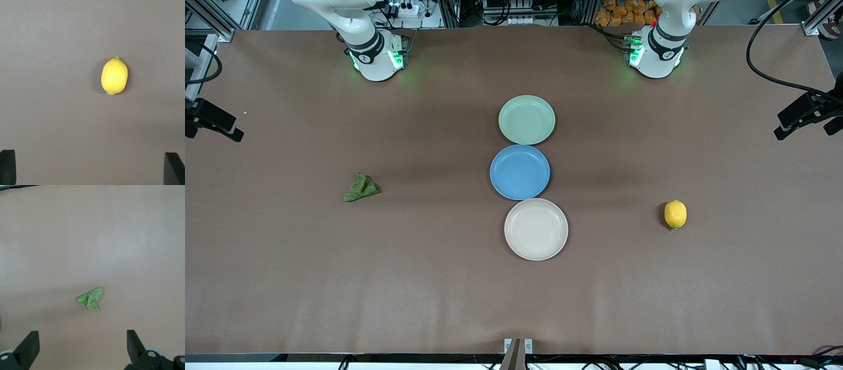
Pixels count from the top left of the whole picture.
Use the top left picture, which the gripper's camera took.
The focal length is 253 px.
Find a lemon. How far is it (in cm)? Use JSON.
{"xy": [114, 75], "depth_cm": 59.3}
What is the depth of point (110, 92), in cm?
61.1
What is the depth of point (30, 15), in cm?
64.4
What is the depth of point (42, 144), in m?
0.654
